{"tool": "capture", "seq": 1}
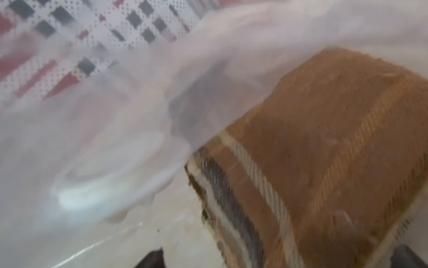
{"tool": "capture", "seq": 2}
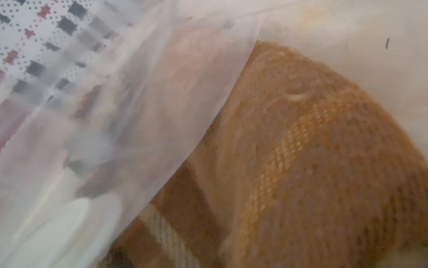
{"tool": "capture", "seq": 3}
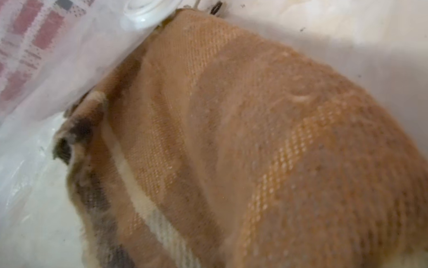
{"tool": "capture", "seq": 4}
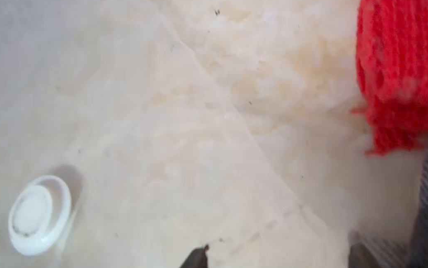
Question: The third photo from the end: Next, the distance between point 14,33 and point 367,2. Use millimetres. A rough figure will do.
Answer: 489 millimetres

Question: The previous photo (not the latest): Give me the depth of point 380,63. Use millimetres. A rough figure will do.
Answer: 132 millimetres

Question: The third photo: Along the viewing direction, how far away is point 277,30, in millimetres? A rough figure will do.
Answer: 197 millimetres

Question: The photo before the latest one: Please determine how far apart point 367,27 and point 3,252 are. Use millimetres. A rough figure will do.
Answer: 420 millimetres

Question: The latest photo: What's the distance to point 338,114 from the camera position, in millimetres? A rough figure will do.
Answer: 162 millimetres

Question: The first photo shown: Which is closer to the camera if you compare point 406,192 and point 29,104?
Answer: Point 406,192

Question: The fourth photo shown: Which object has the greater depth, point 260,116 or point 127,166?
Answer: Point 127,166

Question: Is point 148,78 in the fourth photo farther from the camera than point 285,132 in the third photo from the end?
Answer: Yes

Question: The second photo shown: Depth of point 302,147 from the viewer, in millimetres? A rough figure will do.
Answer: 78 millimetres

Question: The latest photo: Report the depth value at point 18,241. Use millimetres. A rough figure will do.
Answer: 262 millimetres

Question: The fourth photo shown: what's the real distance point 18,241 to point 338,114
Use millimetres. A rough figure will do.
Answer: 263 millimetres

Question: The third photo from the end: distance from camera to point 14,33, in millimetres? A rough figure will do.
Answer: 461 millimetres

